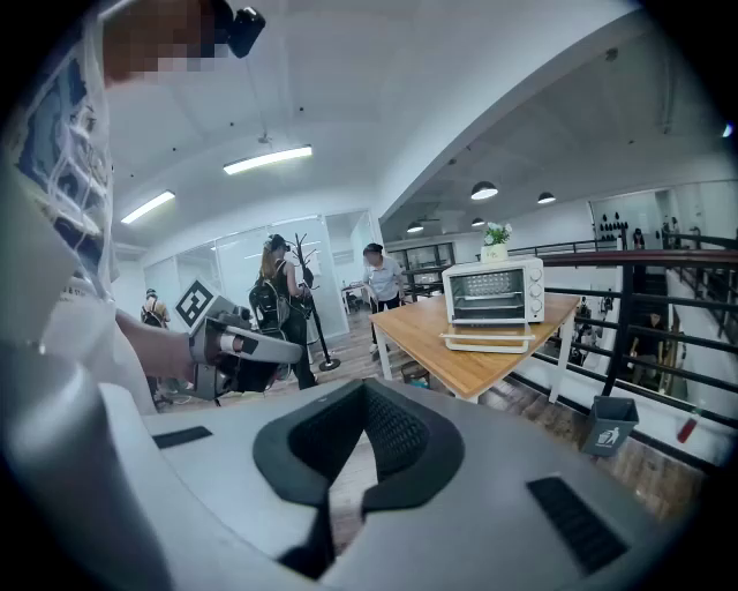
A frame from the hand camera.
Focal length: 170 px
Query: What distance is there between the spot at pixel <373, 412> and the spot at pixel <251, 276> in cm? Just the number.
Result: 363
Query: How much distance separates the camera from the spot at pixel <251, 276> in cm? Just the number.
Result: 296
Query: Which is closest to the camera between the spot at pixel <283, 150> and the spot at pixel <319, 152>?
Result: spot at pixel <283, 150>
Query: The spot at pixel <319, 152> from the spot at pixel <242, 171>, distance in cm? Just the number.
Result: 155
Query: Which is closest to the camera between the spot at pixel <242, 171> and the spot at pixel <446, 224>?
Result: spot at pixel <242, 171>
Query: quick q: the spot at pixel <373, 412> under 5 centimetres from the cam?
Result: no
